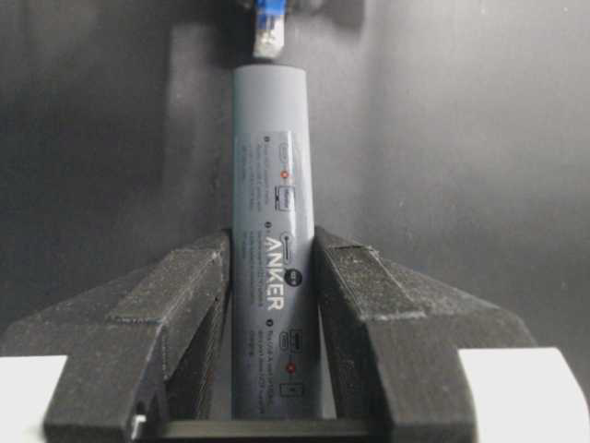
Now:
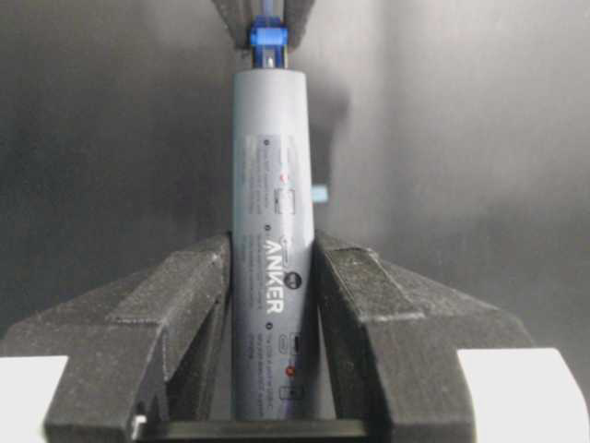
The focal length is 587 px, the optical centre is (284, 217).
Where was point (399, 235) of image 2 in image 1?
[368, 179]
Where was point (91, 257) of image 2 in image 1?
[72, 157]
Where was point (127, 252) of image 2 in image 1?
[109, 157]
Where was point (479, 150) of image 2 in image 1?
[449, 112]
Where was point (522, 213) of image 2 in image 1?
[481, 175]
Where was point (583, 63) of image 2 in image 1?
[548, 48]
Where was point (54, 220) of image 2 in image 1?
[40, 116]
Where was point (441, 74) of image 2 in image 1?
[422, 37]
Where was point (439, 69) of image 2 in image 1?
[421, 33]
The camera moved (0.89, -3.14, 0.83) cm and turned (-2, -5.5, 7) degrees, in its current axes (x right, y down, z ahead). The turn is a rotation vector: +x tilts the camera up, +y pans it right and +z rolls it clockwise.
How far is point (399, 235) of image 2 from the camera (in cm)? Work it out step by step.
Match in image 1: (368, 179)
Lens distortion: small
With the camera's turn undone = (368, 179) rotated by (2, 5.5, -7) degrees = (420, 144)
Disparity in y = 144 - 235 = -91 px
Pixels from centre = 144 - 217 = -73 px
Depth = (focal length × move down - pixels from centre × move ahead) / disparity = (587 × (-3.14) - (-73) × 0.83) / (-91) = (-1843.18 - (-60.59)) / (-91) = -1782.59 / (-91) = 19.6 cm
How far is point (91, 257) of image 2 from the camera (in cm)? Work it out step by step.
Match in image 1: (72, 157)
Lens distortion: small
With the camera's turn undone = (72, 157) rotated by (2, 5.5, -7) degrees = (126, 161)
Disparity in y = 161 - 257 = -96 px
Pixels from centre = 161 - 217 = -56 px
Depth = (focal length × move down - pixels from centre × move ahead) / disparity = (587 × (-3.14) - (-56) × 0.83) / (-96) = (-1843.18 - (-46.48)) / (-96) = -1796.7 / (-96) = 18.7 cm
